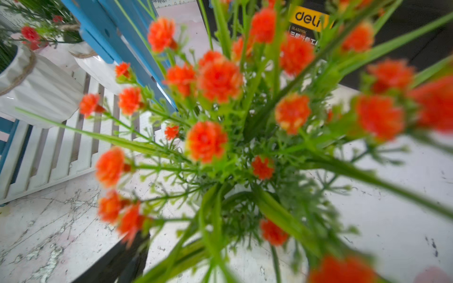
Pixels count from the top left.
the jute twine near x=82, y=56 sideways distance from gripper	17.7 centimetres left
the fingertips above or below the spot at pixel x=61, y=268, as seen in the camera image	above
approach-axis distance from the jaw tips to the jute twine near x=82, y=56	15.2 centimetres
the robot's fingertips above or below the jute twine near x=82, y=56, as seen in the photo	below
